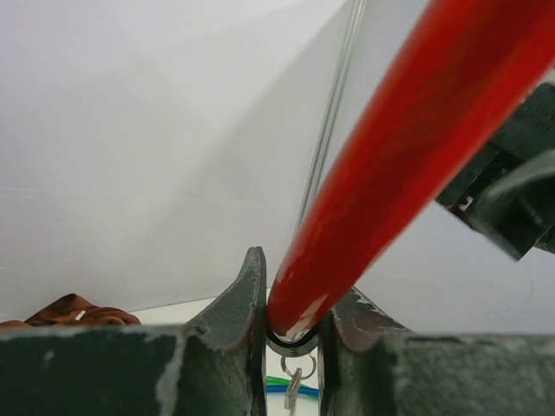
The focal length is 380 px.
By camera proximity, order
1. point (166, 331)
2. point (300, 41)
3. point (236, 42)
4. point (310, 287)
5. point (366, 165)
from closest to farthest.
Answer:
point (166, 331)
point (366, 165)
point (310, 287)
point (236, 42)
point (300, 41)

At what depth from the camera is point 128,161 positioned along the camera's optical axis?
0.731m

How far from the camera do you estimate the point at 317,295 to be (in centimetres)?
8.0

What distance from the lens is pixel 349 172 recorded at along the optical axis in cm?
6.0

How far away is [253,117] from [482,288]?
0.658 metres

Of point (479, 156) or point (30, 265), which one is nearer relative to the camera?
point (479, 156)

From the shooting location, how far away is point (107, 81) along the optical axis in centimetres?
66.6

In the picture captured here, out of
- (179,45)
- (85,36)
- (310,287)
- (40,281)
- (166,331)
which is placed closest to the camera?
(166,331)

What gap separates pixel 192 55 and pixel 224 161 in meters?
0.239

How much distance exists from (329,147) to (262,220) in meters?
0.296

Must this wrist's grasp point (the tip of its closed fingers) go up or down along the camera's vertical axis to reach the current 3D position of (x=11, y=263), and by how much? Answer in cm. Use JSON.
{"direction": "down", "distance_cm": 7.3}

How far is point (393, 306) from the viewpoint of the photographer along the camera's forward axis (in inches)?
37.06

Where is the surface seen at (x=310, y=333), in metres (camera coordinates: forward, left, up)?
(0.099, -0.009, -0.033)

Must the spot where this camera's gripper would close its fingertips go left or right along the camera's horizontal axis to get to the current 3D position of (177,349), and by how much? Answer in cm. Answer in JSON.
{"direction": "left", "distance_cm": 1.7}

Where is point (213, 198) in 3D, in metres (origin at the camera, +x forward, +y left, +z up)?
(0.898, 0.149, 0.021)

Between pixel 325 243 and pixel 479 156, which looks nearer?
pixel 325 243

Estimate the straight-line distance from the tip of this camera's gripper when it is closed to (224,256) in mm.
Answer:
841

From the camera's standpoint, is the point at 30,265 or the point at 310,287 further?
the point at 30,265

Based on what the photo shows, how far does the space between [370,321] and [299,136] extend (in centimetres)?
99.6

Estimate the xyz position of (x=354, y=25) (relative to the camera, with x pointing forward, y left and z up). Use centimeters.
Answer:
(105.5, -22.0, 52.2)

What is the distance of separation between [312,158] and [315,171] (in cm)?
3.9

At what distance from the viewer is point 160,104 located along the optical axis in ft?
2.439

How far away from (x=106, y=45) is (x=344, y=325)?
0.714 meters

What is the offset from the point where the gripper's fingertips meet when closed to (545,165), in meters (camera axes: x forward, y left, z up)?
(0.030, -0.128, 0.040)

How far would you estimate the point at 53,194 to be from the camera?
0.657m

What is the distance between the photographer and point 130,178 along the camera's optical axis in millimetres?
745

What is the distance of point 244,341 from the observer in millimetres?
67
